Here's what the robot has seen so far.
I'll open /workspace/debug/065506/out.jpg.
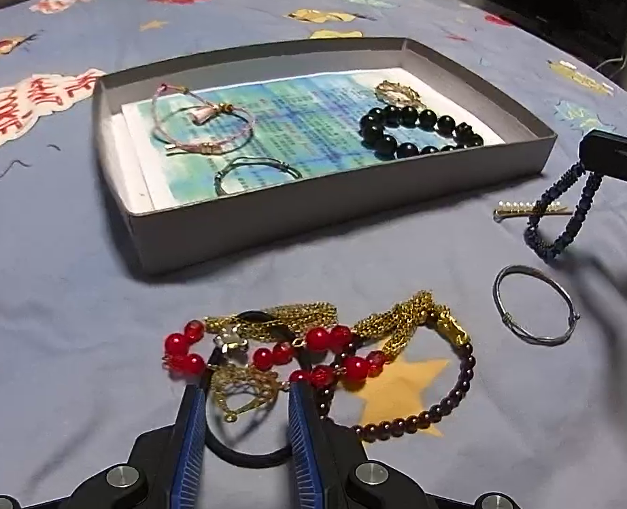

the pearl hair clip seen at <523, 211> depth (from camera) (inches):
9.4
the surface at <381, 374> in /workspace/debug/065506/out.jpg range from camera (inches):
6.0
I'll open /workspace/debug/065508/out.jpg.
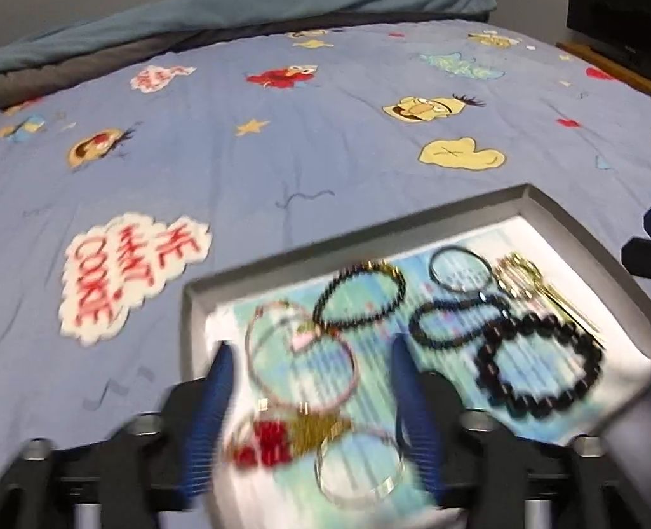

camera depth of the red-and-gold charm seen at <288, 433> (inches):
8.1
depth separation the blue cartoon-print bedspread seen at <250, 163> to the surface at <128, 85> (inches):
10.2
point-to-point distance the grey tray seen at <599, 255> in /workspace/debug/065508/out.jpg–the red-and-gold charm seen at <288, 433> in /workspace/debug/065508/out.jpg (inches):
9.9
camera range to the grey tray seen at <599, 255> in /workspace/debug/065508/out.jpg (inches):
9.6
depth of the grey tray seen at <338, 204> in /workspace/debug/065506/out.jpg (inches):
8.0
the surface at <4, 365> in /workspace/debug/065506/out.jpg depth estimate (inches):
5.1
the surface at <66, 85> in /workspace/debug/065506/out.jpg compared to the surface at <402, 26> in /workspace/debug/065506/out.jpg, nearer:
surface at <66, 85> in /workspace/debug/065506/out.jpg
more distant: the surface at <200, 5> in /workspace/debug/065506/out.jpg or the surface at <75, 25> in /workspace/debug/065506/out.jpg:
surface at <200, 5> in /workspace/debug/065506/out.jpg
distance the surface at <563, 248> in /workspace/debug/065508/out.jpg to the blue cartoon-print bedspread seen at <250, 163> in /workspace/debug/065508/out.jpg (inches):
13.0
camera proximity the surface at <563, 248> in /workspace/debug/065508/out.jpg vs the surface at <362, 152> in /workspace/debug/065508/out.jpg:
surface at <563, 248> in /workspace/debug/065508/out.jpg
